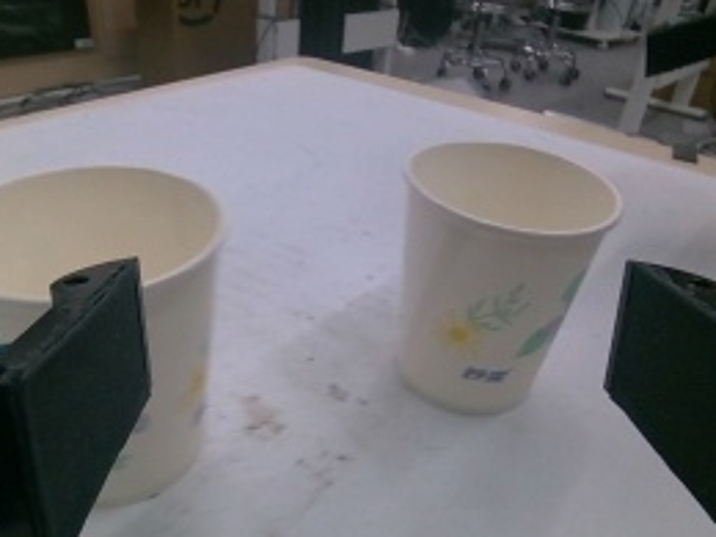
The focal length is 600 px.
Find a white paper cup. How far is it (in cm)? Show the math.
Position in the image: (513, 210)
Edge pixels: (502, 408), (517, 147)
Span in the image = sqrt((517 - 502)^2 + (408 - 147)^2) = 261 px
Actual span: about 9.7 cm
Depth = focal length * actual span / span in the image = 600 * 9.7 / 261 = 22.3 cm
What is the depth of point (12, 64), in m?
2.482
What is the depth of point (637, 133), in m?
2.576
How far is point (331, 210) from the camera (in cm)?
35.0
